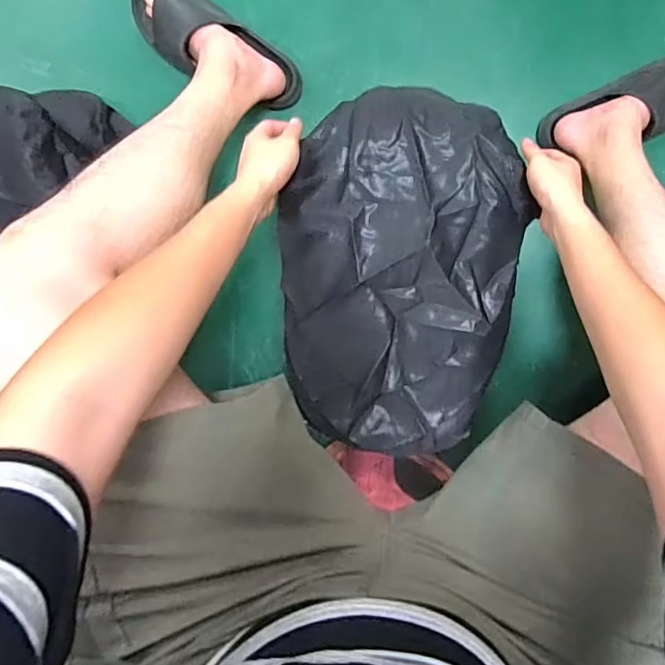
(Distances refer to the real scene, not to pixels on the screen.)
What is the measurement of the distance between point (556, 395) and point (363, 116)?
0.56 m

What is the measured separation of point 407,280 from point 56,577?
41.1 centimetres

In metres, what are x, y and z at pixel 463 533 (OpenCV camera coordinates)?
(0.138, 0.202, 0.536)

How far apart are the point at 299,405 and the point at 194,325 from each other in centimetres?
22.4

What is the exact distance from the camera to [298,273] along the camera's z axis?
0.62 meters

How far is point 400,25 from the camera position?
776 millimetres

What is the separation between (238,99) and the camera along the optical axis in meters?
0.72

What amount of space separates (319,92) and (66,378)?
0.63m

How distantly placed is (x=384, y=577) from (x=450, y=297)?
295 mm

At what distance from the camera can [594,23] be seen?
2.374 feet

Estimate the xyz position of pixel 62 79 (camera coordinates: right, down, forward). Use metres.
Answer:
(-0.448, -0.432, 0.862)

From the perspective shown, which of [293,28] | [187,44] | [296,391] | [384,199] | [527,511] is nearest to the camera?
[527,511]

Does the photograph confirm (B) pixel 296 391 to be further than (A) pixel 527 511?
Yes

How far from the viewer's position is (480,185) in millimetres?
564

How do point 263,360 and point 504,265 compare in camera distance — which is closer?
point 504,265

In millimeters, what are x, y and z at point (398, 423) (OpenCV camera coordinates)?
(86, 108, 634)

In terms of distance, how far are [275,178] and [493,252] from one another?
27.6cm

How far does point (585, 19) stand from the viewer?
0.72 meters

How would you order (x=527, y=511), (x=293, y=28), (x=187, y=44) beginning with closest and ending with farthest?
(x=527, y=511) → (x=187, y=44) → (x=293, y=28)

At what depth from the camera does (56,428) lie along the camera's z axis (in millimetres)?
362

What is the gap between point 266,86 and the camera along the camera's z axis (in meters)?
0.74

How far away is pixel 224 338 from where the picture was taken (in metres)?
0.91

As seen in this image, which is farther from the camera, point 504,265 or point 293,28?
point 293,28
